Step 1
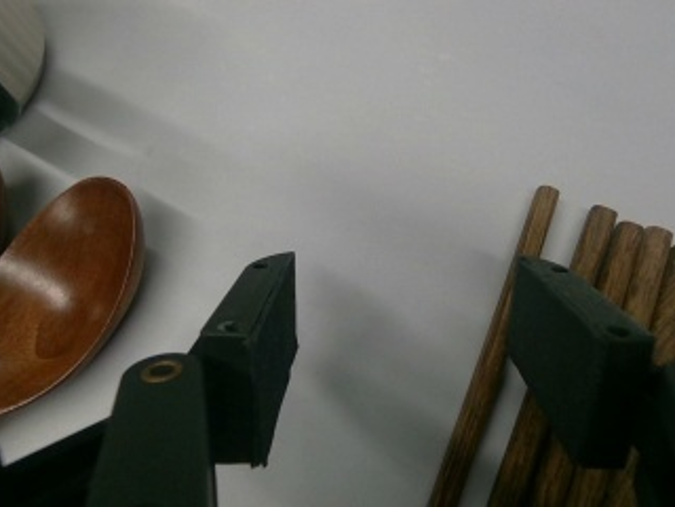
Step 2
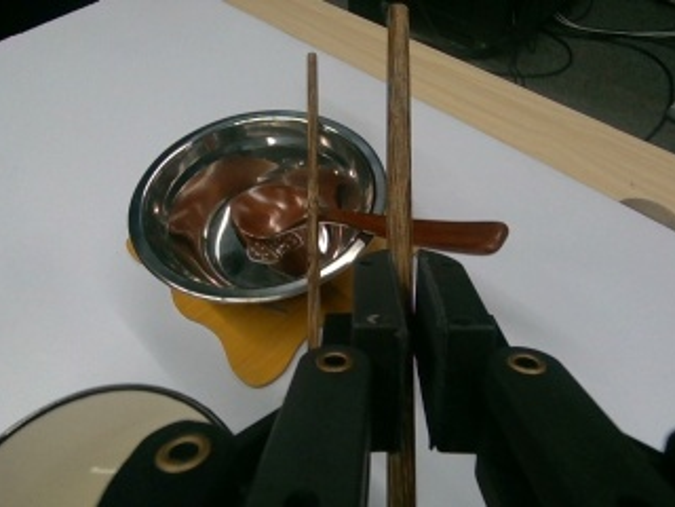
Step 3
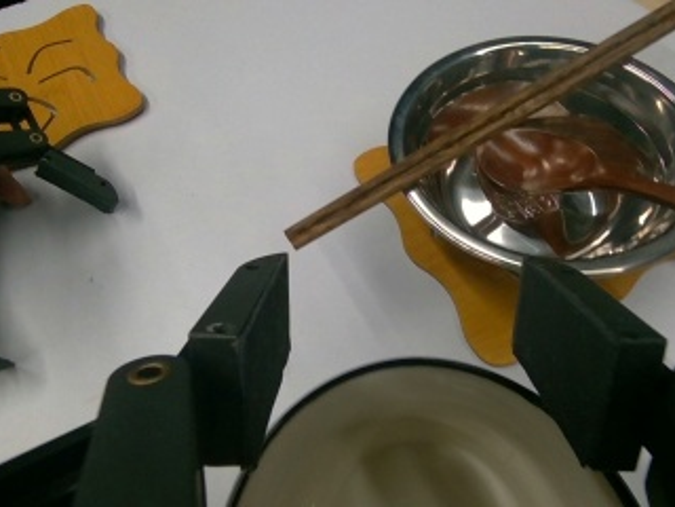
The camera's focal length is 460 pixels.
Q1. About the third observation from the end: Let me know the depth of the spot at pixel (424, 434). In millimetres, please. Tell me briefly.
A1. 109 mm, roughly.

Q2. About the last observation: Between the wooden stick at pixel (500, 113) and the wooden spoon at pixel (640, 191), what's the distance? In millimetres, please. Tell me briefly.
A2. roughly 65 mm

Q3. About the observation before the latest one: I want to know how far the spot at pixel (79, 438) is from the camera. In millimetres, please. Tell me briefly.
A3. 149 mm.

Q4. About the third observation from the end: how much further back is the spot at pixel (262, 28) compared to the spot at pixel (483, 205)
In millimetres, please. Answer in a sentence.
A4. The spot at pixel (262, 28) sits 41 mm further back.

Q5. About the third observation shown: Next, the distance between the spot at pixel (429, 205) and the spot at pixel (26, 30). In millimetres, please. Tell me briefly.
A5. Somewhere around 356 mm.

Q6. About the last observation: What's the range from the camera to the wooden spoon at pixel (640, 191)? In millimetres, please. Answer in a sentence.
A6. The depth is 181 mm.

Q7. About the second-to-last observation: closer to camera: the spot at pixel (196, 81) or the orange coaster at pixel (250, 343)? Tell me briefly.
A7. the orange coaster at pixel (250, 343)

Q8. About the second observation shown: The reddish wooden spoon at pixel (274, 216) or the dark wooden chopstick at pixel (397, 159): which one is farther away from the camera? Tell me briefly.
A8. Looks like the reddish wooden spoon.

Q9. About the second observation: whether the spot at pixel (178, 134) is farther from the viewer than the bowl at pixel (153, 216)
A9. yes

